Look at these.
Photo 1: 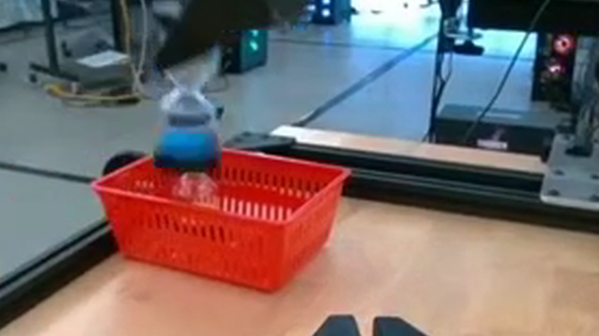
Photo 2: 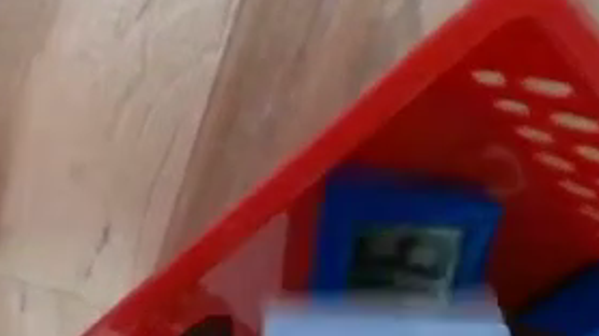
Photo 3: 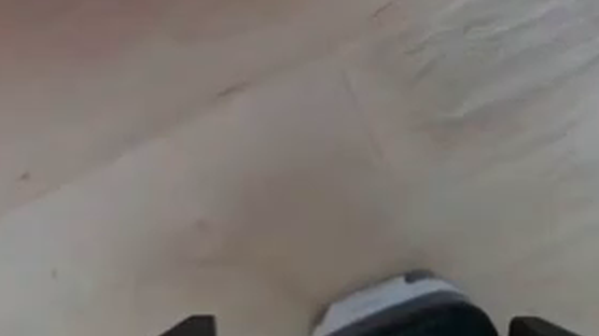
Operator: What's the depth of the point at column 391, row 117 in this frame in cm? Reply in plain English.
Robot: Along the camera's viewing axis, the point at column 391, row 117 is 14.6 cm out.
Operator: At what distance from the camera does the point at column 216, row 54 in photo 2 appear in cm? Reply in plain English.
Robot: The camera is separated from the point at column 216, row 54 in photo 2 by 14.1 cm.
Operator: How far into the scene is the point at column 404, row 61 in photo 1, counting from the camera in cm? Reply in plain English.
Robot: Looking through the camera, the point at column 404, row 61 in photo 1 is about 445.8 cm away.
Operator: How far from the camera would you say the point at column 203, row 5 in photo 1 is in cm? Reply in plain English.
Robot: Along the camera's viewing axis, the point at column 203, row 5 in photo 1 is 38.5 cm out.
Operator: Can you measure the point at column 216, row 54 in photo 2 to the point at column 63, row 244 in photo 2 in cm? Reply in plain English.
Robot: A straight line from the point at column 216, row 54 in photo 2 to the point at column 63, row 244 in photo 2 would be 5.5 cm long.
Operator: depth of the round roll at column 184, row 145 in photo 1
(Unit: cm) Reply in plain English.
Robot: From where the picture was taken, the round roll at column 184, row 145 in photo 1 is about 50.3 cm away.
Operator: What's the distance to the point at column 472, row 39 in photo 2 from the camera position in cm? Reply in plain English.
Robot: The depth of the point at column 472, row 39 in photo 2 is 8.2 cm.
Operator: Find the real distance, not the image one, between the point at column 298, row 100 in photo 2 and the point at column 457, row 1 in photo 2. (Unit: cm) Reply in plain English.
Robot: The vector from the point at column 298, row 100 in photo 2 to the point at column 457, row 1 in photo 2 has a length of 3.6 cm.
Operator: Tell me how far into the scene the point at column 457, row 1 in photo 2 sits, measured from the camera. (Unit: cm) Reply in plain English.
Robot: The point at column 457, row 1 in photo 2 lies at roughly 13.7 cm from the camera.
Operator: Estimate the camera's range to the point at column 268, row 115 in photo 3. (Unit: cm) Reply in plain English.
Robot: From the lens, the point at column 268, row 115 in photo 3 is about 14.6 cm away.
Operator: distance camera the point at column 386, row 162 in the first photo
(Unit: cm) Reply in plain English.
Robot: The point at column 386, row 162 in the first photo has a depth from the camera of 64.7 cm.
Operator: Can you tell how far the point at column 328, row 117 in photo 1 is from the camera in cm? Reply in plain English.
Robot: The picture puts the point at column 328, row 117 in photo 1 at a depth of 349.0 cm.
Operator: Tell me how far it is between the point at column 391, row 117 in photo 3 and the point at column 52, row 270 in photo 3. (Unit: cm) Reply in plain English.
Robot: The point at column 391, row 117 in photo 3 and the point at column 52, row 270 in photo 3 are 7.8 cm apart.
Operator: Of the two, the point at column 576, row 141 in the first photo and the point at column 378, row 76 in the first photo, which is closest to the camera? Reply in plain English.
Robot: For the point at column 576, row 141 in the first photo versus the point at column 378, row 76 in the first photo, closer to the camera is the point at column 576, row 141 in the first photo.
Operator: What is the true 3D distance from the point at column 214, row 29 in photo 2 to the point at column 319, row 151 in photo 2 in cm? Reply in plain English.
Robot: In the real scene, the point at column 214, row 29 in photo 2 and the point at column 319, row 151 in photo 2 are separated by 6.3 cm, point to point.
